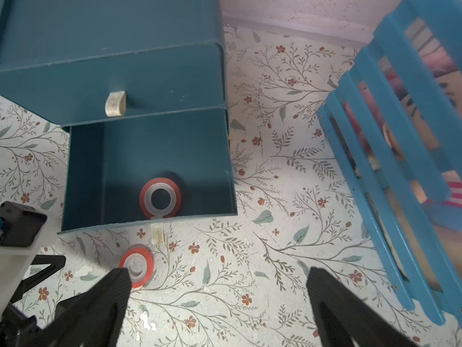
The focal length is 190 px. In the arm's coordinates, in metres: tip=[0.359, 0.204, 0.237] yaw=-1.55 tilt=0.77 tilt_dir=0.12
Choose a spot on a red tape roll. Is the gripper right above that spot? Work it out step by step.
Red tape roll: at (140, 251)
Where the gripper would land: (232, 249)
Error right in the image ≈ -0.151 m
Error up in the image ≈ -0.005 m
Image right, in the arm's axes = (cos(yaw), sin(yaw)) = (cos(-1.55), sin(-1.55)) = (0.021, -1.000)
Image up, in the arm's axes = (-sin(yaw), cos(yaw)) = (1.000, 0.021)
Move = error right × image right + error up × image up = -0.151 × (0.021, -1.000) + (-0.005) × (1.000, 0.021) = (-0.008, 0.151) m
Goal = tip + move = (0.359, 0.204) + (-0.008, 0.151) = (0.351, 0.355) m
Length of the move = √((-0.008)² + 0.151²) = 0.151 m
Lined up (within 0.02 m)? 0.151 ≥ 0.02, so no
